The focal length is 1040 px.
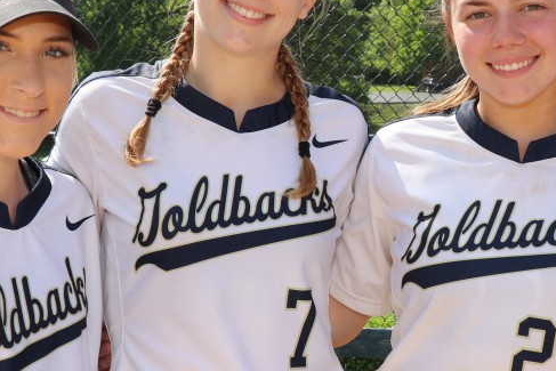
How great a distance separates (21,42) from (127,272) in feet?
1.72

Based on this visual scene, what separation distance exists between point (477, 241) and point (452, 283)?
10 centimetres

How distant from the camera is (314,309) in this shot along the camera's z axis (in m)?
2.26

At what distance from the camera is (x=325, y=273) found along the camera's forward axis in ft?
7.68

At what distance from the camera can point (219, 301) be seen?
7.22 feet

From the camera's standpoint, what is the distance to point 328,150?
243 centimetres

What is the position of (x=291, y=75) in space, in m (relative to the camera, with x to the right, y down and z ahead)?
(0.03, -0.25, 2.47)

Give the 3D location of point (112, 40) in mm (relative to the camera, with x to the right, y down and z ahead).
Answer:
(-1333, -1181, 8938)

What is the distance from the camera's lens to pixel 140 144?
7.48 ft

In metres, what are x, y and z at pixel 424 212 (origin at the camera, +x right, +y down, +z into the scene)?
(0.32, 0.06, 2.28)

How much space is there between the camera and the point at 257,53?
2.39 metres

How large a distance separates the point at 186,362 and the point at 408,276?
51cm

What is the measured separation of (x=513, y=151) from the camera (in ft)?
7.47

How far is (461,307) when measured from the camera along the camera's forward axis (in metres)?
2.17

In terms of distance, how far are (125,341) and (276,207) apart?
1.40 ft

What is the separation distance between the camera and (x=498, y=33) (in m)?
2.23

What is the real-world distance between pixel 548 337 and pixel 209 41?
100 cm

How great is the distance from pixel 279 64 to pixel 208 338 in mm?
695
